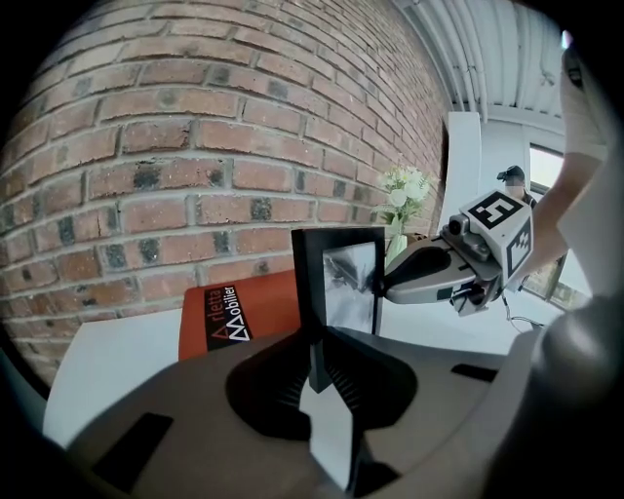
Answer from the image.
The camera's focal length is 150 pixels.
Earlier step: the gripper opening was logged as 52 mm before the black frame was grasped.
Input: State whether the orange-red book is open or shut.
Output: The orange-red book is shut.
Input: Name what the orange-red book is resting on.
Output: A white surface.
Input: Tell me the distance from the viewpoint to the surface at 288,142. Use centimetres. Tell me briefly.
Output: Depth: 23.8 centimetres.
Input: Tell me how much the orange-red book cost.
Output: The photo can't show what the book cost.
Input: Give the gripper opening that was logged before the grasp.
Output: The logged gripper opening was 52 mm.
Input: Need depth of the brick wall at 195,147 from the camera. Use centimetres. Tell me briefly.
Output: Maybe 15.7 centimetres.
